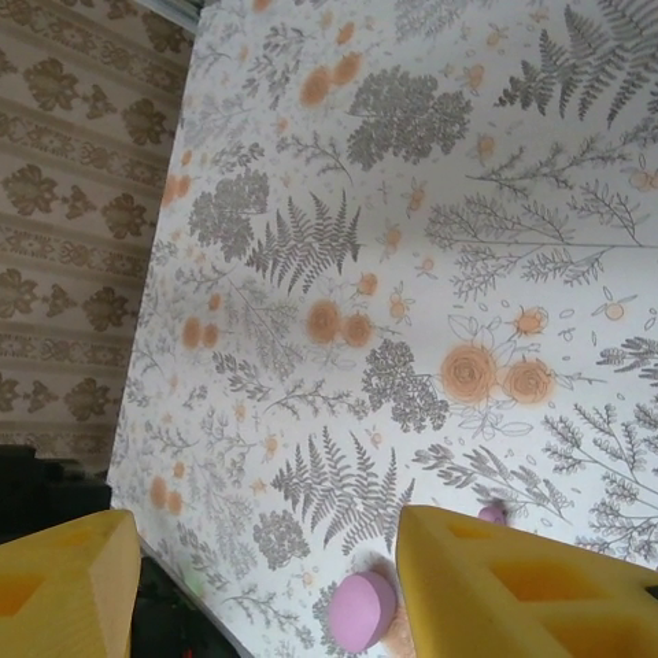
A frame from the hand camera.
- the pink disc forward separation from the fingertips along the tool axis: 19.1 cm
